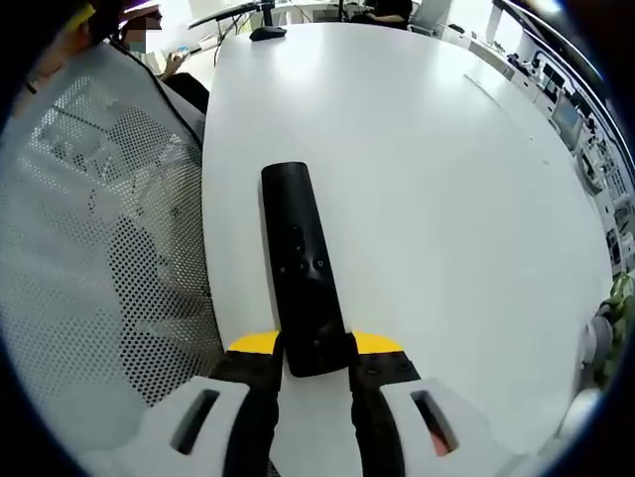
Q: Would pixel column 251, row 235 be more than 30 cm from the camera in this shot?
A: no
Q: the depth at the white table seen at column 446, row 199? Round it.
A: about 16 cm
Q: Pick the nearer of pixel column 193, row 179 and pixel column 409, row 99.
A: pixel column 193, row 179
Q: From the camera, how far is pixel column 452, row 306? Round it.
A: about 13 cm
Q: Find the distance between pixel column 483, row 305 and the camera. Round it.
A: about 12 cm
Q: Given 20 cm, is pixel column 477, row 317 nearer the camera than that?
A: yes
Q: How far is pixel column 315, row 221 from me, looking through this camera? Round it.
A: about 14 cm
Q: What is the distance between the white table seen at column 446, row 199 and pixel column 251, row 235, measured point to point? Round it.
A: about 17 cm
